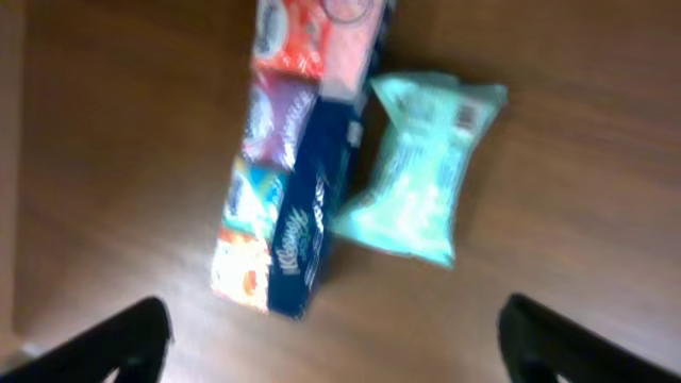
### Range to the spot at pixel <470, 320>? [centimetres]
26 centimetres.

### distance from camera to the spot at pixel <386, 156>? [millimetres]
223 millimetres.

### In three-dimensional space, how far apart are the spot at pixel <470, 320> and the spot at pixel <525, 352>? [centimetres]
19 centimetres.

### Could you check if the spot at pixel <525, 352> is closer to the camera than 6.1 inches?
Yep.

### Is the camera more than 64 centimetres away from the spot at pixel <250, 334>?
Nope.

